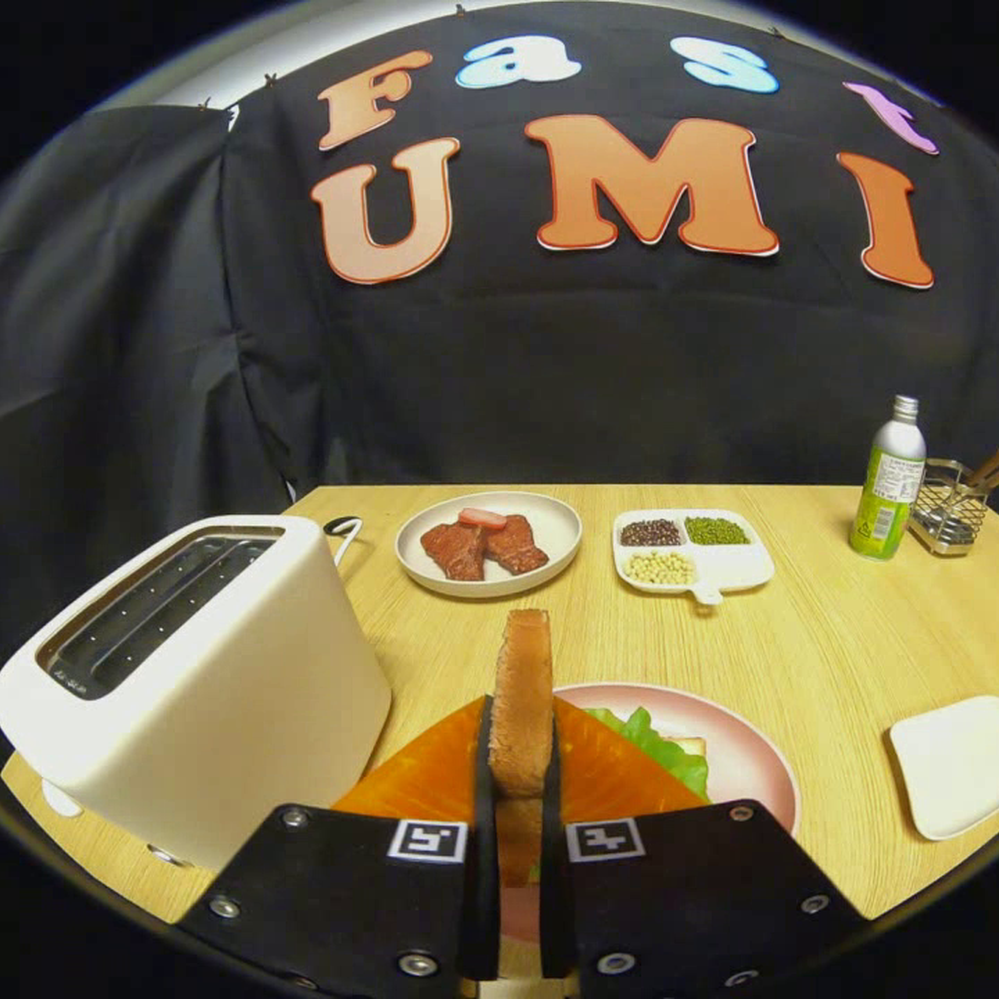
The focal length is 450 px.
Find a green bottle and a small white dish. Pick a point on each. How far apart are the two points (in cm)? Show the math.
Green bottle: at (899, 446), depth ≈ 34.8 cm
Small white dish: at (554, 518), depth ≈ 56.3 cm
Gap across the image ≈ 36.8 cm
Depth gap = 56.3 − 34.8 = 21.5 cm
Straight-line distance = √(gap across the image² + depth gap²) = √(36.8² + 21.5²) = 42.6 cm
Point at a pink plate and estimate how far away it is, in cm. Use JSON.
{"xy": [751, 772], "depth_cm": 20.4}
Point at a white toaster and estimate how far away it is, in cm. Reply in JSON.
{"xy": [190, 702], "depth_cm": 12.0}
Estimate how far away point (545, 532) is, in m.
0.55
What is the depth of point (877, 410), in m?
0.58
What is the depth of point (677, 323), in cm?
61.7
